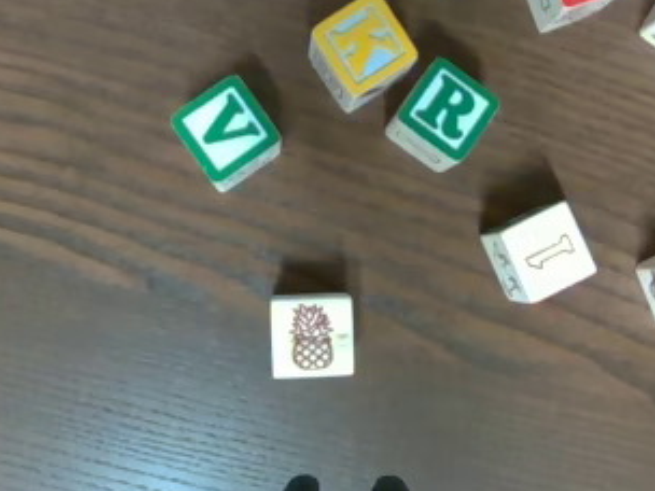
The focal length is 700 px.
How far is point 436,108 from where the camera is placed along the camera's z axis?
0.263 m

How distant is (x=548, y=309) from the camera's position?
29.5 cm

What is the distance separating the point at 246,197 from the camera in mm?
287

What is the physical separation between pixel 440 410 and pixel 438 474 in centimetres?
2.7

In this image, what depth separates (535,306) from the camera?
0.295m

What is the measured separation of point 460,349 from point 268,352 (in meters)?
0.080

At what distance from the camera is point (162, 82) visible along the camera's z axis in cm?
28.6

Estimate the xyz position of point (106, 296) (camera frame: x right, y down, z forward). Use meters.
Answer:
(-0.088, 0.020, 0.282)

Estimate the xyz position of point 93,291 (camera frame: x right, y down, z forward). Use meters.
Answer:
(-0.094, 0.019, 0.281)

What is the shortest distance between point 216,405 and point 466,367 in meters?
0.105

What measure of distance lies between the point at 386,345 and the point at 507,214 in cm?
7.5

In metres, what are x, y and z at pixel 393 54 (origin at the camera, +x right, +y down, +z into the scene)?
(0.024, -0.070, 0.262)

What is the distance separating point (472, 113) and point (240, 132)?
8.7cm

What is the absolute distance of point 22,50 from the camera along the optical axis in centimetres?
28.2

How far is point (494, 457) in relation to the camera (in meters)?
0.292

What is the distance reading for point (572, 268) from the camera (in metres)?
0.265

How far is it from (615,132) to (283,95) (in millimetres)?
142

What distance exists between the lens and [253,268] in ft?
0.940
